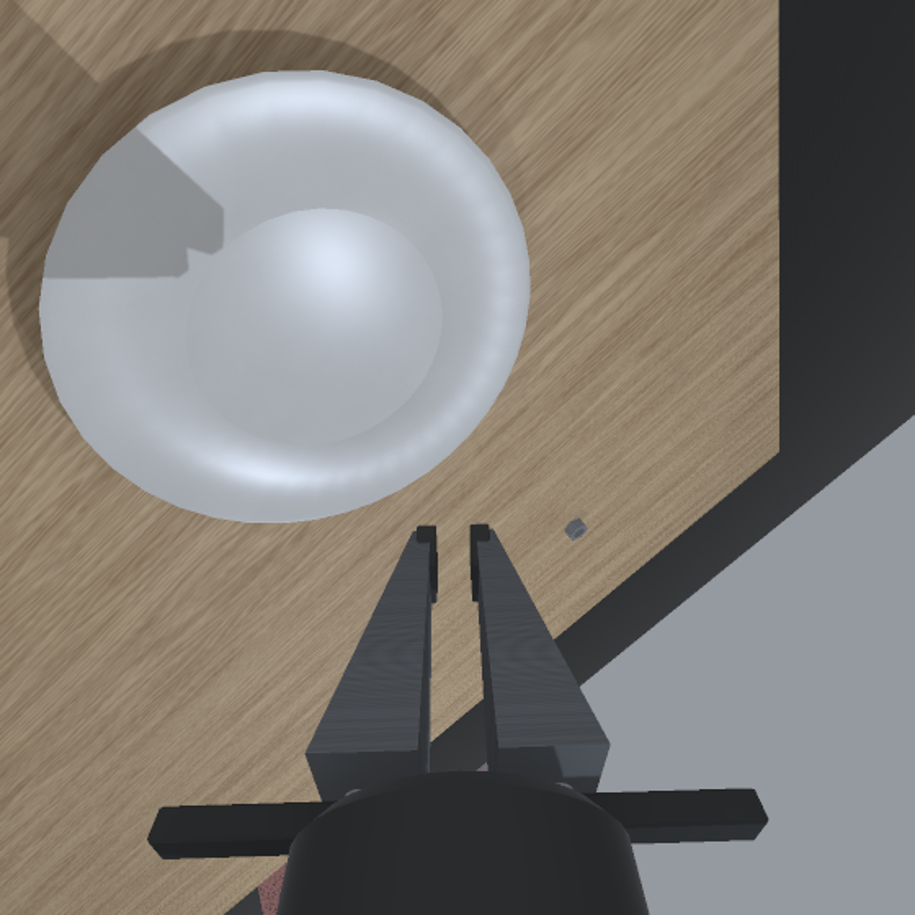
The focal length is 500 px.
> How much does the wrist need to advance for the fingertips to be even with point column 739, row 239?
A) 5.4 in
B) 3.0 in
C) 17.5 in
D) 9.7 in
D
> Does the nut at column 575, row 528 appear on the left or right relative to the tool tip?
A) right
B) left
A
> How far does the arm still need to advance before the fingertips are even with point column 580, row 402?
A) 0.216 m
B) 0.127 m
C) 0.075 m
A
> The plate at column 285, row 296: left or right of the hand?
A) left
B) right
A
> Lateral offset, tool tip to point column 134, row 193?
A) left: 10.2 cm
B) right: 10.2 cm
A
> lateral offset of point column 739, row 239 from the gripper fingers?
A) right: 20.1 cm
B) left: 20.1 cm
A
